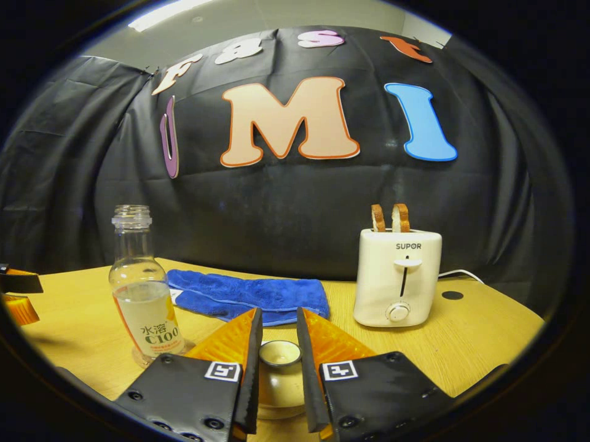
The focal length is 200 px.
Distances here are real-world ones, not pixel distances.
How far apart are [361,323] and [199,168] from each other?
63.5cm

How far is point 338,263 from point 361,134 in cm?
39.7

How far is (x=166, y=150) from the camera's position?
1.916 ft

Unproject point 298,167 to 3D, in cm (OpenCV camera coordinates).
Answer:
(1.2, -15.6, 49.1)

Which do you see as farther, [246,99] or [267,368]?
[246,99]

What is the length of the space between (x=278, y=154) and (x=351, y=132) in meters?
0.207

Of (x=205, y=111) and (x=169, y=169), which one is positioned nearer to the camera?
(x=205, y=111)

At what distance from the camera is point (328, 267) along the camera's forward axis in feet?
1.700

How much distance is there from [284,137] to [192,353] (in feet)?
1.753

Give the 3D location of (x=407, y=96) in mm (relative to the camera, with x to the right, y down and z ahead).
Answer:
(343, -421, 399)

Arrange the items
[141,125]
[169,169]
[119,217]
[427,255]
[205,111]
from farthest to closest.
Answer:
[141,125] > [169,169] > [205,111] > [427,255] > [119,217]

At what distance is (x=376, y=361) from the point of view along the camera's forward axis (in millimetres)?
58

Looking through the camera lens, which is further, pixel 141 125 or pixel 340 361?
pixel 141 125

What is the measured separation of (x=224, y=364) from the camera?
0.187 ft

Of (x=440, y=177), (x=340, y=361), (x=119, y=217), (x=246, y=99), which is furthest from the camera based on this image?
(x=246, y=99)

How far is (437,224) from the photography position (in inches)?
15.99

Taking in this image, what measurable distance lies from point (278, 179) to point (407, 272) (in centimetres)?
39.8

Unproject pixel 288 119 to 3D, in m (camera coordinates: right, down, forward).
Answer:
(-0.013, -0.320, 0.477)

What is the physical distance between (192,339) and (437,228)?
581 mm

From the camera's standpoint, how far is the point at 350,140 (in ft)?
1.491

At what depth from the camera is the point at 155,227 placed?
0.652 metres

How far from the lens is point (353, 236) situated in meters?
0.482

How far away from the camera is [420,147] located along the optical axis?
1.330 ft
